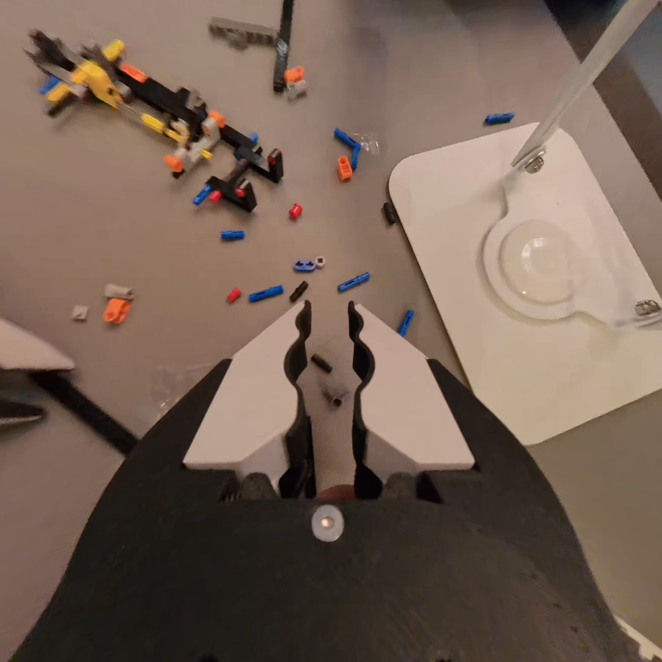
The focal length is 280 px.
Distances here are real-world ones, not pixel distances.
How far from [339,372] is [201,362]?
3.61 inches

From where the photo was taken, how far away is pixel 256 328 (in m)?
0.189

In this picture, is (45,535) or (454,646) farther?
(45,535)

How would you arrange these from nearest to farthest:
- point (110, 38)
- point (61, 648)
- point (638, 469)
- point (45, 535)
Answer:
point (61, 648)
point (45, 535)
point (638, 469)
point (110, 38)

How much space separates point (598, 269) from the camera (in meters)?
0.209

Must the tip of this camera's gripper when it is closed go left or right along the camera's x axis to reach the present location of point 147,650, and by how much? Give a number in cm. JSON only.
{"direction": "left", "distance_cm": 2.5}

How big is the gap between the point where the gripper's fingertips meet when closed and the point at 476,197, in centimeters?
15.7

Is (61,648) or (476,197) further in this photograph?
(476,197)

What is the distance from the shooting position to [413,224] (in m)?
0.209

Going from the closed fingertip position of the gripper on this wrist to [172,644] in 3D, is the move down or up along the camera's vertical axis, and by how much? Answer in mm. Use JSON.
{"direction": "down", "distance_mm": 57}

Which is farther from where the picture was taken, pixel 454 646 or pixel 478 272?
pixel 478 272

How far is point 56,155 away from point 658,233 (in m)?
0.466

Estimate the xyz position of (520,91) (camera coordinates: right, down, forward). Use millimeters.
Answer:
(164, -208, 241)

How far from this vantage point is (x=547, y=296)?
0.651 feet

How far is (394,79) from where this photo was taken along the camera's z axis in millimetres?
234

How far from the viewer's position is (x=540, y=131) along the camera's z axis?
17.4 centimetres

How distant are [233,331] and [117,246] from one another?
0.329ft

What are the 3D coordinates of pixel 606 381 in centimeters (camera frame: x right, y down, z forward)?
(19.6, 3.6, 19.8)

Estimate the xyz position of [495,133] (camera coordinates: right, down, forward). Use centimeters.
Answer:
(13.4, -16.1, 22.7)

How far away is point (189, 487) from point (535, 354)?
224mm

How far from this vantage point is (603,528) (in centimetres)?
18.3

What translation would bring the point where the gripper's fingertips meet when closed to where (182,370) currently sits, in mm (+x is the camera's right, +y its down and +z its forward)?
(-97, 40, 28)

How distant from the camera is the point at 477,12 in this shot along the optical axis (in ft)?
0.831

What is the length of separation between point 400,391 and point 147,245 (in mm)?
201

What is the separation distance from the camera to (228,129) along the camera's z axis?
0.204 metres

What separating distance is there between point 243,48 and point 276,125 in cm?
7.7

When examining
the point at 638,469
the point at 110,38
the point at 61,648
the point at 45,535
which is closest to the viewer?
the point at 61,648
